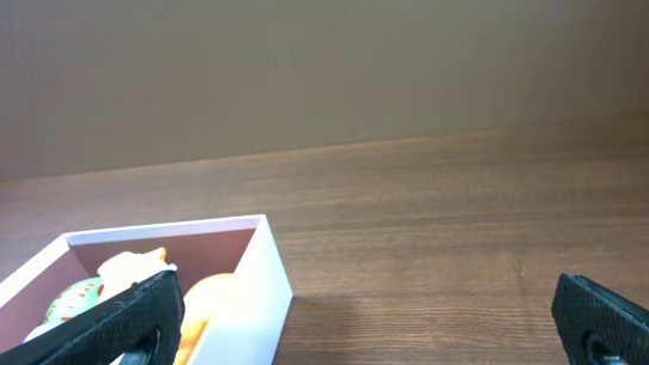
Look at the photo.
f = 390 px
Is the toy at (127, 268) left or right of the robot hand?
My answer: left.
Tell me how to nudge the arm so it's aiming right at the green ball at (77, 298). Use inches.
Needs 9.3 inches left and 6.3 inches down to point at the green ball at (77, 298).
How much more must the gripper move forward for its fingers to be level with the toy at (127, 268)? Use inches.
Approximately 5.9 inches.
How far ahead of your fingertips is the green ball at (77, 298), counting only the way the gripper faces? Use inches.
Estimated 6.0 inches.
